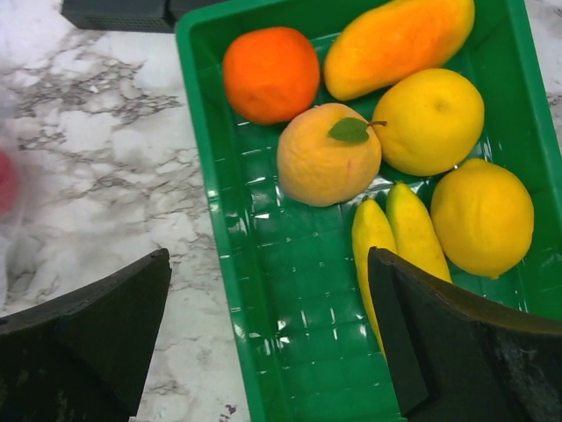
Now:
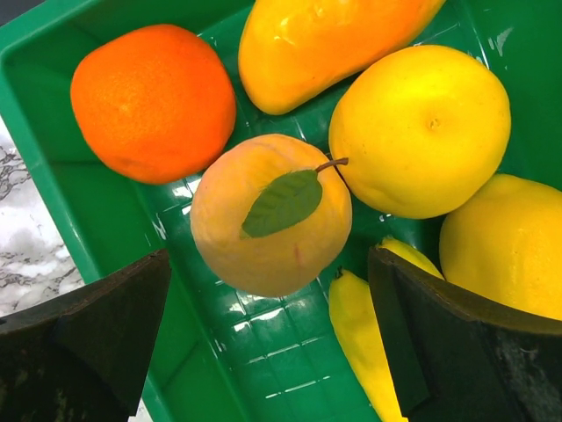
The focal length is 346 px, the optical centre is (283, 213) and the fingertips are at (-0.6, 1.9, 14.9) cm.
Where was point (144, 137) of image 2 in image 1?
[270, 83]
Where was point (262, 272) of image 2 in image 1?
[324, 175]
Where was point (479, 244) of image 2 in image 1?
[456, 193]
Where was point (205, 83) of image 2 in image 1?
[310, 65]
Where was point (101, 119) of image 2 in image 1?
[248, 68]
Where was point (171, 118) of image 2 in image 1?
[289, 76]
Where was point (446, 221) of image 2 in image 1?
[438, 185]
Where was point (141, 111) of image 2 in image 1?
[274, 68]
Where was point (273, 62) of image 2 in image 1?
[349, 64]
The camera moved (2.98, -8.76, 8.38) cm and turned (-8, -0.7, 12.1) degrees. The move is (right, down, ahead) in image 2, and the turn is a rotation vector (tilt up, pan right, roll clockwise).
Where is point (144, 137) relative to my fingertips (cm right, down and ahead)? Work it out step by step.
Same point in image 1: (270, 83)
Lens distortion: small
With the camera's turn undone = (270, 83) rotated by (8, 0.7, -12.1) degrees = (240, 31)
Parallax in y = 31 − 137 = -106 px
Pixels from centre = 31 − 213 = -182 px
Depth = (focal length × move down − pixels from centre × move ahead) ÷ parallax = (346 × (-8.76) − (-182) × 8.38) ÷ (-106) = (-3030.96 − (-1525.16)) ÷ (-106) = -1505.8 ÷ (-106) = 14.2 cm
Right of the camera = (x − centre x) × depth ÷ focal length = (144 − 283) × 14.2 ÷ 346 = -5.7 cm
Down from the camera = (y − centre y) × depth ÷ focal length = (137 − 213) × 14.2 ÷ 346 = -3.1 cm
Offset = (right, down, depth) − fingertips = (-5.7, -3.1, 14.2) − (-0.6, 1.9, 14.9) = (-5.1, -5.0, -0.7) cm
Between the fingers? no
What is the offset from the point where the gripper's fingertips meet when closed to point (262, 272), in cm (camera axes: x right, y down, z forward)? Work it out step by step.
Same point in image 1: (324, 175)
Lens distortion: small
With the camera's turn undone = (324, 175) rotated by (8, 0.7, -12.1) degrees = (315, 117)
Parallax in y = 117 − 272 = -155 px
Pixels from centre = 117 − 213 = -96 px
Depth = (focal length × move down − pixels from centre × move ahead) ÷ parallax = (346 × (-8.76) − (-96) × 8.38) ÷ (-155) = (-3030.96 − (-804.48)) ÷ (-155) = -2226.48 ÷ (-155) = 14.4 cm
Right of the camera = (x − centre x) × depth ÷ focal length = (262 − 283) × 14.4 ÷ 346 = -0.9 cm
Down from the camera = (y − centre y) × depth ÷ focal length = (272 − 213) × 14.4 ÷ 346 = 2.5 cm
Offset = (right, down, depth) − fingertips = (-0.9, 2.5, 14.4) − (-0.6, 1.9, 14.9) = (-0.3, 0.6, -0.5) cm
Between the fingers? yes
